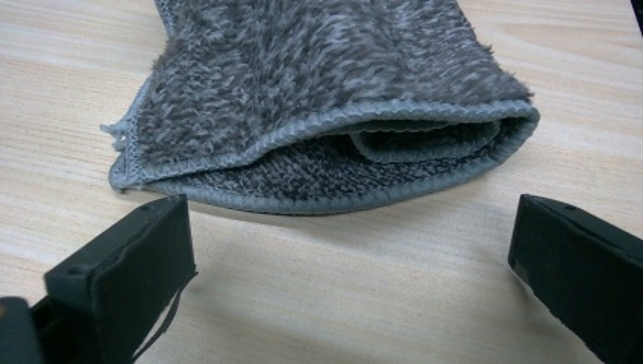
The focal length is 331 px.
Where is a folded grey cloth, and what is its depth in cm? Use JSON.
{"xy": [326, 99], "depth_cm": 7.8}
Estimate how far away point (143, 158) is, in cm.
10.2
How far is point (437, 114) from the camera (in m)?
0.08
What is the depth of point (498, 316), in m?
0.09
